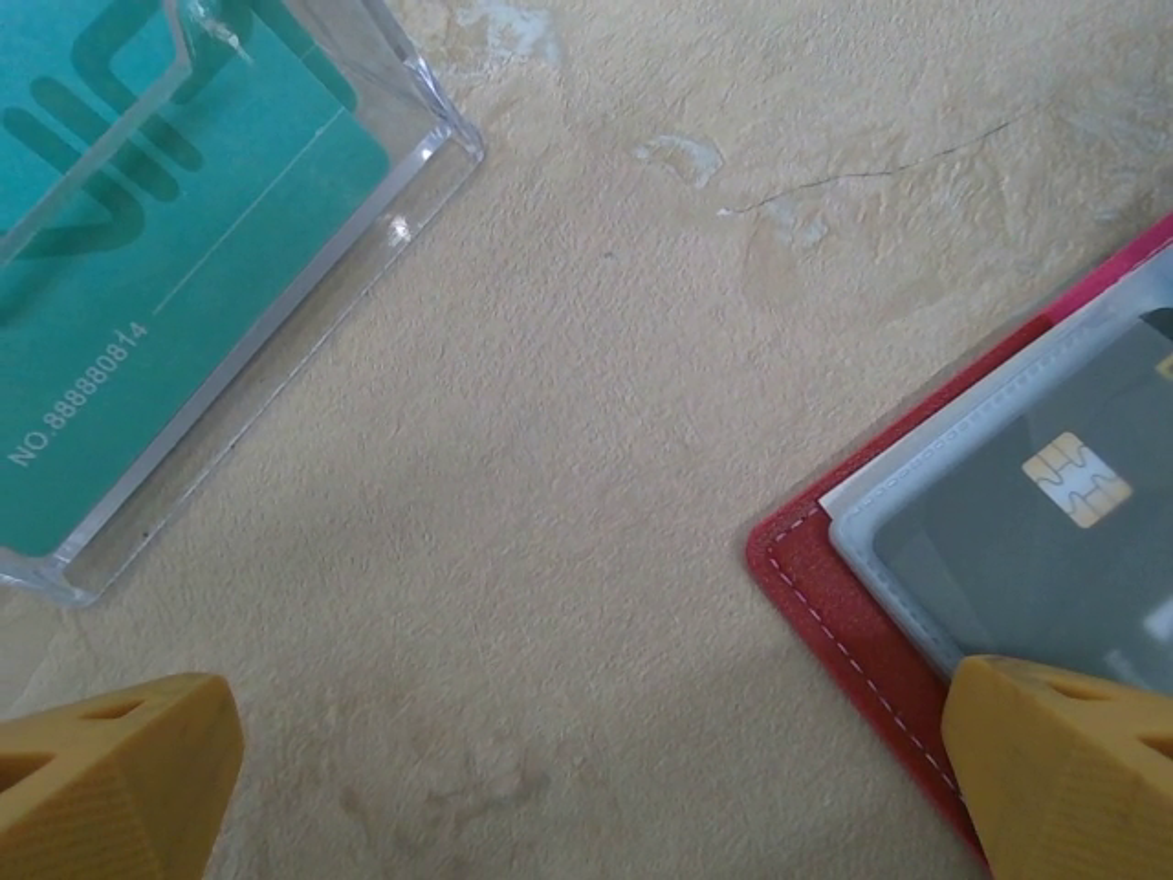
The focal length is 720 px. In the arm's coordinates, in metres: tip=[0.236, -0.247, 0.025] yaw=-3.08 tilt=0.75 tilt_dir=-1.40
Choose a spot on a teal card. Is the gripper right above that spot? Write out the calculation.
Teal card: pixel (173, 252)
Where the gripper would land: (593, 691)
Error right in the picture ≈ -0.061 m
Error up in the picture ≈ 0.063 m
Picture right, in the arm's axes = (cos(yaw), sin(yaw)) = (cos(-3.08), sin(-3.08)) = (-0.998, -0.062)
Picture up, in the arm's axes = (-sin(yaw), cos(yaw)) = (0.062, -0.998)
Move = error right × picture right + error up × picture up = -0.061 × (-0.998, -0.062) + 0.063 × (0.062, -0.998) = (0.065, -0.059) m
New position = tip + move = (0.236, -0.247) + (0.065, -0.059) = (0.301, -0.306) m
Length of the move = √(0.065² + (-0.059)²) = 0.088 m
Lined up (within 0.02 m)? 0.088 ≥ 0.02, so no
